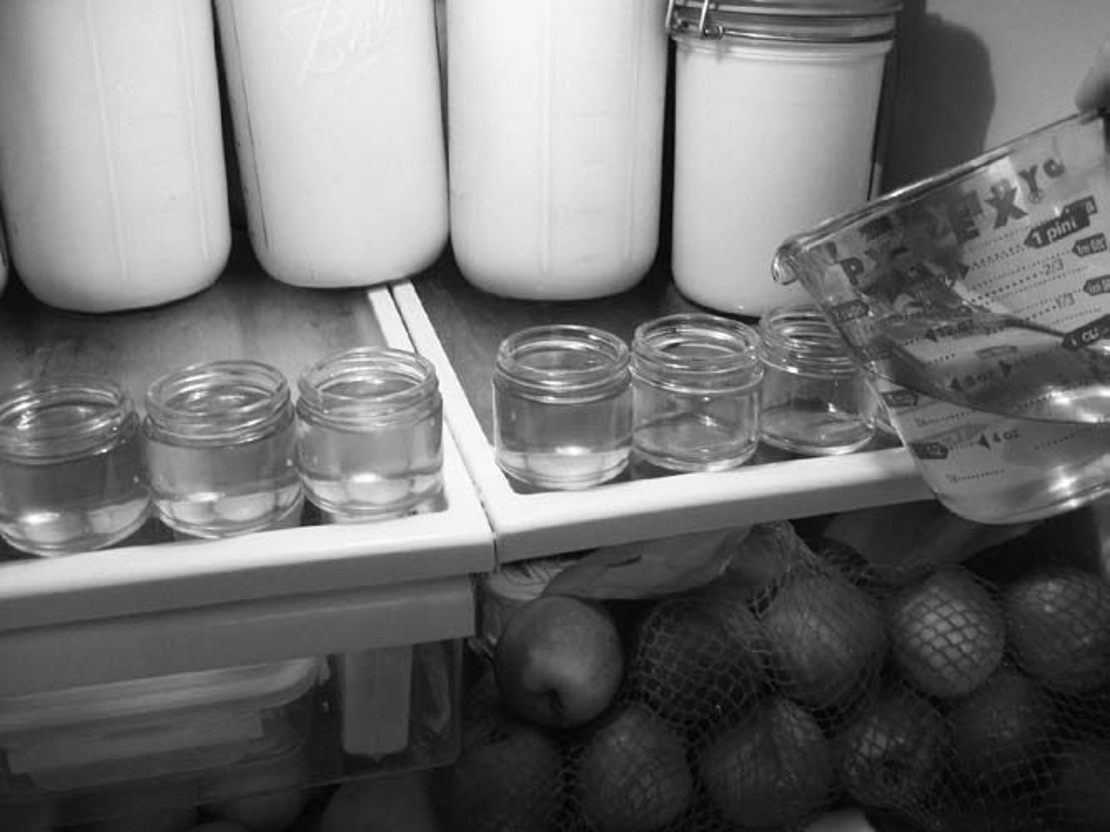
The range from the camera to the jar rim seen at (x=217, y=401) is 661 mm.
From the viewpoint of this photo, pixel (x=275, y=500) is 641 mm away.
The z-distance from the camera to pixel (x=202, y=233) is 784 mm.
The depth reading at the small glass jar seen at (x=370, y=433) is 637 mm.
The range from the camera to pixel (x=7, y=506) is 618 mm.
